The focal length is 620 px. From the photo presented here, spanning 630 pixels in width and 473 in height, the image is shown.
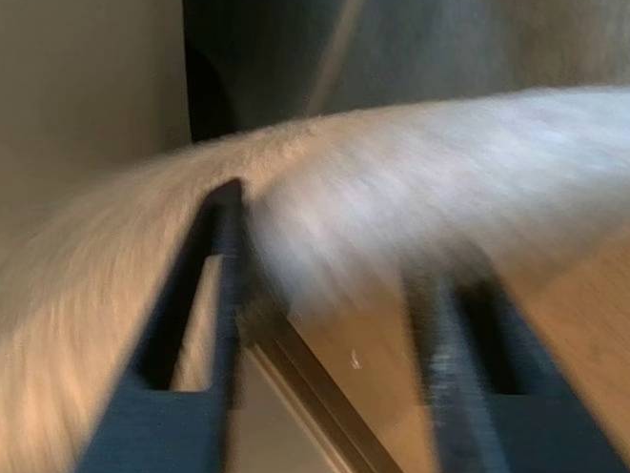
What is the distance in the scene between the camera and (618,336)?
37.1 cm

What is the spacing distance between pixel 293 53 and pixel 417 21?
15.7 centimetres

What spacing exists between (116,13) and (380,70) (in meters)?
0.212

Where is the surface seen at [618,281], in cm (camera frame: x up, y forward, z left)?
(-2.5, 34.9, -16.6)

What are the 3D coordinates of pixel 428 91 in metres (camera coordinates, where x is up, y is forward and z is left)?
(0.092, 0.392, -0.071)

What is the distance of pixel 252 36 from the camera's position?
21.15 inches

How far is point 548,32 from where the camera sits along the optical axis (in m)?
0.301

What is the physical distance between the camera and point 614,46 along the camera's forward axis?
10.93 inches

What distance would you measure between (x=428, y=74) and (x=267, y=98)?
0.222 metres

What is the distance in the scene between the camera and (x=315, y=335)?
827mm

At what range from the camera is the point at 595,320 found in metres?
0.379

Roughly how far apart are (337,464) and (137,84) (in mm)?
668

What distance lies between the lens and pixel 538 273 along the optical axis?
0.400 m

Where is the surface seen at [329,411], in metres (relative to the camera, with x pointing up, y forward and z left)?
(-0.242, 0.852, -0.017)

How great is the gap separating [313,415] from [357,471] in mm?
93

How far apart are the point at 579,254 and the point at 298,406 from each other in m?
0.570

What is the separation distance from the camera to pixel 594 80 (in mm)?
293

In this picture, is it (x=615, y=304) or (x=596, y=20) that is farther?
(x=615, y=304)

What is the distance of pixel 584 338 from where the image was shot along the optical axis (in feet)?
1.297
